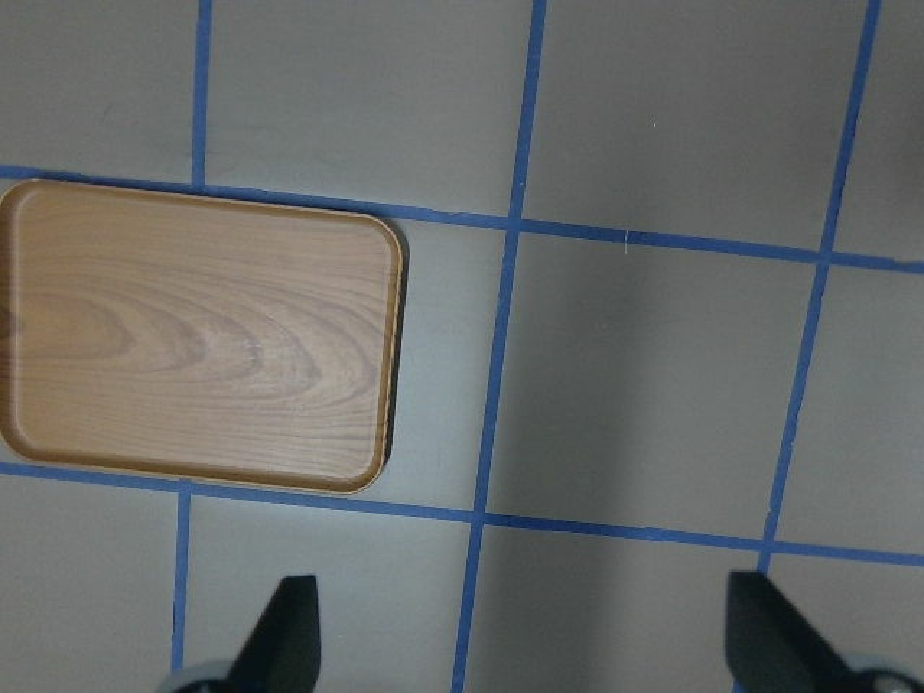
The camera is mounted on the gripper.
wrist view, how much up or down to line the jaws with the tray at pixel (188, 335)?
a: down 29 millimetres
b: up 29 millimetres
b
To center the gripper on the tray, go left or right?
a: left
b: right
a
